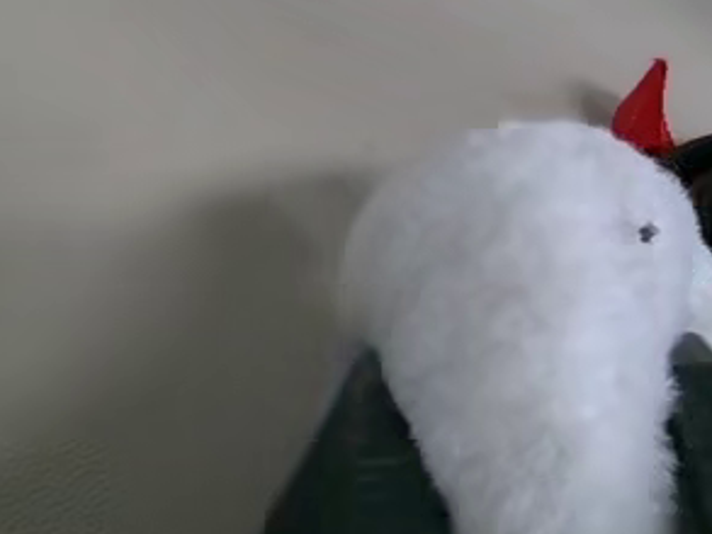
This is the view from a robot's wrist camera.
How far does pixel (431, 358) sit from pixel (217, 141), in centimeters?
8.4 cm or so.

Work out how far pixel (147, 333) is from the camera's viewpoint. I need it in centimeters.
About 12.2 cm from the camera.

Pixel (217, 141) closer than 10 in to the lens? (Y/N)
Y

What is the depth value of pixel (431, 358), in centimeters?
I'd say 7.1 cm.

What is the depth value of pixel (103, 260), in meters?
0.125 m.

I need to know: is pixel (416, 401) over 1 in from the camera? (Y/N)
Y

